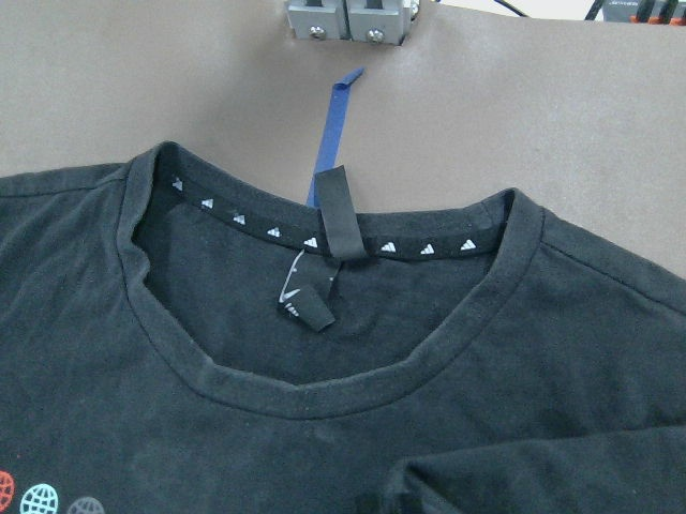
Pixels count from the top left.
- lens-to-spot at pixel (261, 297) distance: 9.4 inches
- the spot at pixel (173, 61) distance from lens: 11.7 inches
- distance from the spot at pixel (261, 297) to the spot at pixel (129, 90): 6.2 inches
- the spot at pixel (26, 251) z distance from camera: 10.3 inches
- the spot at pixel (129, 90) depth value: 11.6 inches
- estimated depth of the spot at pixel (23, 462): 8.9 inches
- the spot at pixel (577, 93) distance to camera: 10.2 inches
